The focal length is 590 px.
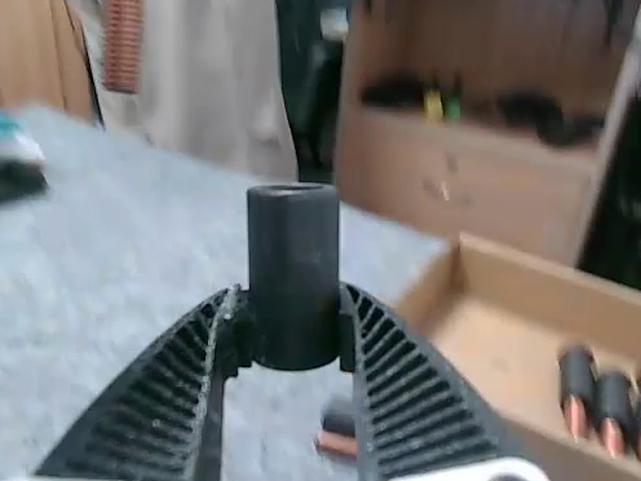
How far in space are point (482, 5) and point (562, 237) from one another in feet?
1.826

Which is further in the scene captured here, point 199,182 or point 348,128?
point 348,128

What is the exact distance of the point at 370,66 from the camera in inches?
50.80

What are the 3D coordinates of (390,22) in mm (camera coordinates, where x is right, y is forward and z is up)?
(160, 1313, 494)

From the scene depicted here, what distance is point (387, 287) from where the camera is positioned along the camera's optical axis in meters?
0.424

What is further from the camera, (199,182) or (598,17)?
(598,17)

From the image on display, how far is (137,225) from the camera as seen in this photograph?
0.471 m

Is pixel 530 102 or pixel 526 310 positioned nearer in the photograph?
pixel 526 310

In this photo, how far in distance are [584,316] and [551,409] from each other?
0.079 meters

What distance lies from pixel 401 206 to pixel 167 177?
2.514 feet

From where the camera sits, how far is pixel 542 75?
1284 mm

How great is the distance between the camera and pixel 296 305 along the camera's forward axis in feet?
0.403

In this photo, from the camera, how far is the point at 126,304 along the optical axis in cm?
37.7

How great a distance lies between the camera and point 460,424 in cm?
8.9

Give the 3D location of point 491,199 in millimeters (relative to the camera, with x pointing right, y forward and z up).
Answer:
(341, 1157, 81)

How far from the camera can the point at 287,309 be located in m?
0.123

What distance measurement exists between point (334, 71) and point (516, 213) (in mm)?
537

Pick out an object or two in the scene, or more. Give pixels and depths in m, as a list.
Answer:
- sleeve (292, 245): 0.120 m
